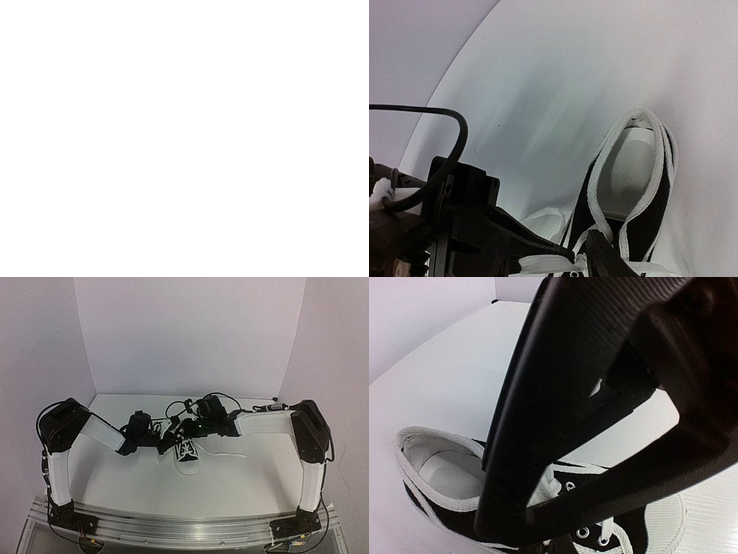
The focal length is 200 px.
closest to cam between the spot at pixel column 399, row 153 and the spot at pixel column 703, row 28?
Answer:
spot at pixel column 703, row 28
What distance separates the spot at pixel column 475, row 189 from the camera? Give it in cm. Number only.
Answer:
14.2
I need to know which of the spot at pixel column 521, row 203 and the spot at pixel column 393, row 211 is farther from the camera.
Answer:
spot at pixel column 521, row 203
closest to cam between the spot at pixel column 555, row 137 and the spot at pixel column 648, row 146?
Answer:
spot at pixel column 648, row 146
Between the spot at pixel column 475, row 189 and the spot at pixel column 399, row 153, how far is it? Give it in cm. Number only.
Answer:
52.0
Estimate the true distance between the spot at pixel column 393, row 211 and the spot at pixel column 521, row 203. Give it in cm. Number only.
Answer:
18.9
